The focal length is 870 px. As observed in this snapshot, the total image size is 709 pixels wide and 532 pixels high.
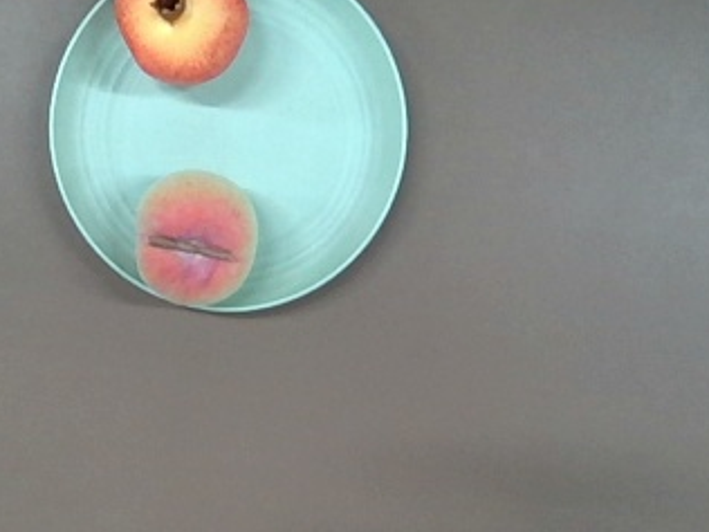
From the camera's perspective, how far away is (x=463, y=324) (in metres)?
0.60

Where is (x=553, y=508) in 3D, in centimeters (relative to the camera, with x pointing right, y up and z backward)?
(13.8, -17.0, -61.6)

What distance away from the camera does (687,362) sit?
621mm

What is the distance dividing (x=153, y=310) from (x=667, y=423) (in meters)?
0.36

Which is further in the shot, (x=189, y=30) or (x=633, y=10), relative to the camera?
(x=633, y=10)

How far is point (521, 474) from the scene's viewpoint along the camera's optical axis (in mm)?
612

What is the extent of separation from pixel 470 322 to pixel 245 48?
0.768 feet

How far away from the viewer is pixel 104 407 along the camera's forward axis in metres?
0.58

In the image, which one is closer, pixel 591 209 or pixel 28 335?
pixel 28 335

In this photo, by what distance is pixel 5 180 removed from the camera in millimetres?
559

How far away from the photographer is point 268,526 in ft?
1.95

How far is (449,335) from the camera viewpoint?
601mm

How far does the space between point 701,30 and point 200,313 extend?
1.229 ft

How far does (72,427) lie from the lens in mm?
575

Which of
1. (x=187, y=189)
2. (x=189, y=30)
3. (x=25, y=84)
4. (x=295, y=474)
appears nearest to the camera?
(x=189, y=30)

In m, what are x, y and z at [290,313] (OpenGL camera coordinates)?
(-0.044, -0.032, -0.587)

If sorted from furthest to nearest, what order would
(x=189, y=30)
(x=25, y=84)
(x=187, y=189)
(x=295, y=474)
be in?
(x=295, y=474), (x=25, y=84), (x=187, y=189), (x=189, y=30)

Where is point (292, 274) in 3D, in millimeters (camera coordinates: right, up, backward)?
(-42, -6, -573)

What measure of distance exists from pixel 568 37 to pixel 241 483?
1.206 feet

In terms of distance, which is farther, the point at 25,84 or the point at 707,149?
the point at 707,149

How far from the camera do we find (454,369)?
1.976 ft

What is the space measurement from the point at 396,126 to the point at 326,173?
54mm

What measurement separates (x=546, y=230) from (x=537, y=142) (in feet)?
0.19
